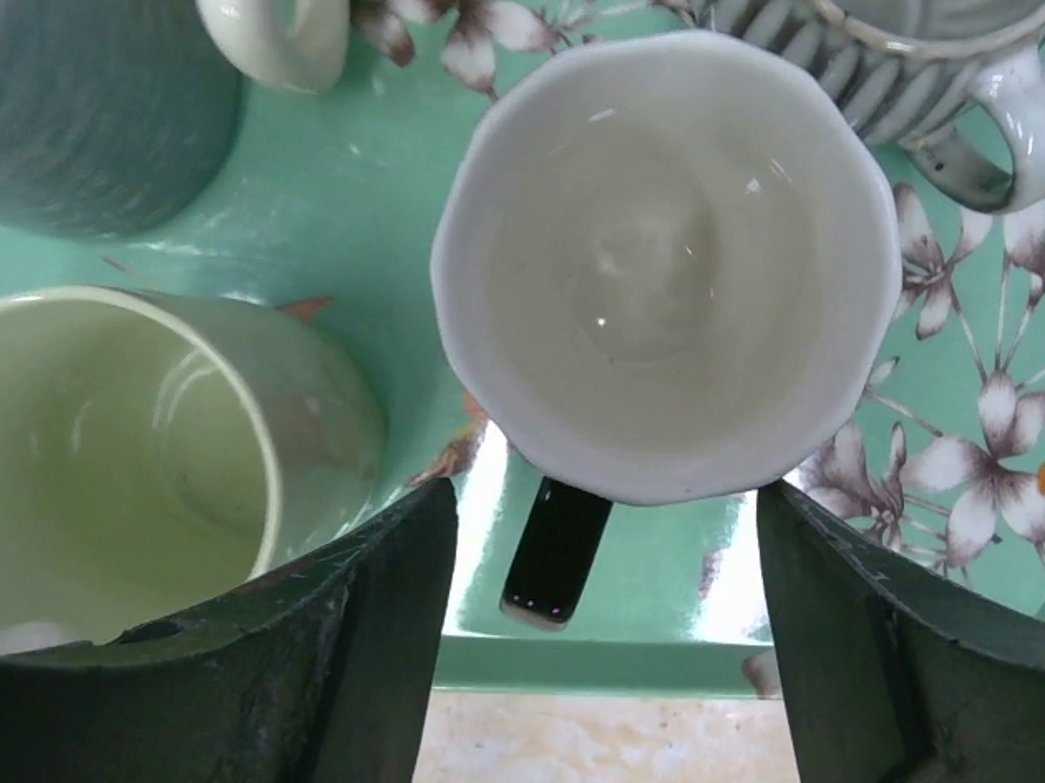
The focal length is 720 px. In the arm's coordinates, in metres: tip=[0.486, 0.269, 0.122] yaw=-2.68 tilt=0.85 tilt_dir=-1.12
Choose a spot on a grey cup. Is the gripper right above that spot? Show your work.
Grey cup: at (73, 103)
Where the gripper would land: (607, 488)
Error right in the image: about -0.130 m
Error up in the image: about 0.088 m
Image right, in the arm's axes = (cos(yaw), sin(yaw)) = (cos(-2.68), sin(-2.68)) = (-0.895, -0.445)
Image up, in the arm's axes = (-sin(yaw), cos(yaw)) = (0.445, -0.895)
Move = error right * image right + error up * image up = -0.130 * (-0.895, -0.445) + 0.088 * (0.445, -0.895) = (0.156, -0.021) m
New position = tip + move = (0.486, 0.269) + (0.156, -0.021) = (0.642, 0.248) m
Distance to move = sqrt(0.156^2 + (-0.021)^2) = 0.157 m
Lined up (within 0.02 m)? 0.157 >= 0.02, so no
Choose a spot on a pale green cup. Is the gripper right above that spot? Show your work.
Pale green cup: at (105, 437)
Where the gripper would land: (607, 488)
Error right in the image: about -0.148 m
Error up in the image: about 0.005 m
Image right, in the arm's axes = (cos(yaw), sin(yaw)) = (cos(-2.68), sin(-2.68)) = (-0.895, -0.445)
Image up, in the arm's axes = (-sin(yaw), cos(yaw)) = (0.445, -0.895)
Move = error right * image right + error up * image up = -0.148 * (-0.895, -0.445) + 0.005 * (0.445, -0.895) = (0.135, 0.061) m
New position = tip + move = (0.486, 0.269) + (0.135, 0.061) = (0.621, 0.330) m
Distance to move = sqrt(0.135^2 + 0.061^2) = 0.148 m
Lined up (within 0.02 m)? 0.148 >= 0.02, so no
